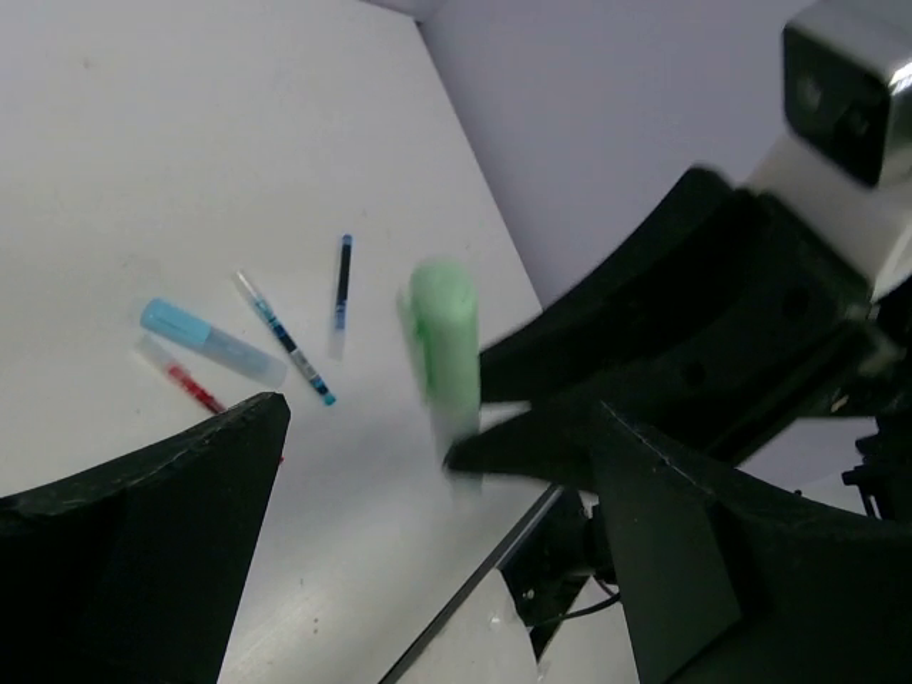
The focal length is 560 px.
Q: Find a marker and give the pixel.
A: (442, 349)
